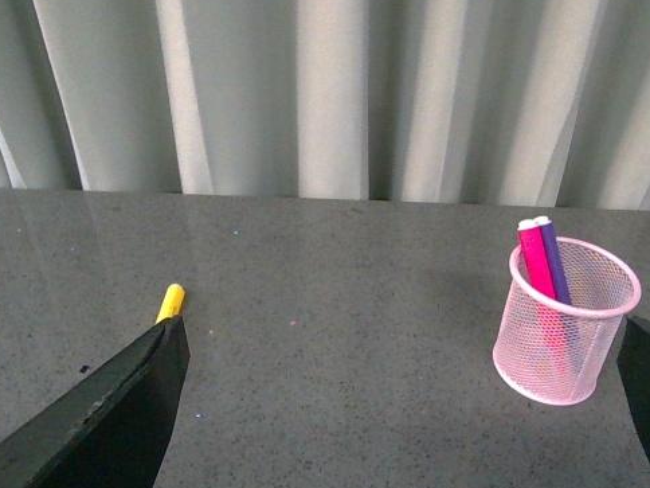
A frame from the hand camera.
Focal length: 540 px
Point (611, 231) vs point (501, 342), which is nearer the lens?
point (501, 342)

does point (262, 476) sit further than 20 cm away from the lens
yep

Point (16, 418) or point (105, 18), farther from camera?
point (105, 18)

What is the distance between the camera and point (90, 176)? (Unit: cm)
66.6 cm

